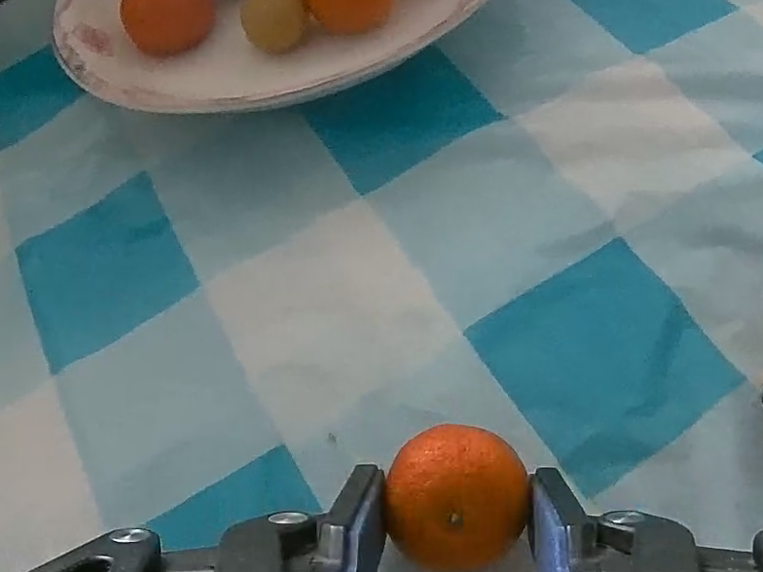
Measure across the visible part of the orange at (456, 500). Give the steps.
Real span ~ 3.0 cm
Opposite edges: (456, 425), (456, 571)
Span in pixels = 571 - 425 = 146 px
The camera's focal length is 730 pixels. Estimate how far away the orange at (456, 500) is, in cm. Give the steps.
Depth = focal length * real span / span in pixels = 730 * 3.0 / 146 = 15.0 cm
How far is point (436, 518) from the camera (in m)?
0.14
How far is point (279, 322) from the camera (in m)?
0.19
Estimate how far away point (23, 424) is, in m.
0.18
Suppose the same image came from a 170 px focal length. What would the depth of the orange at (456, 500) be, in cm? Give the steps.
Depth = focal length * real span / span in pixels = 170 * 3.0 / 146 = 3.5 cm
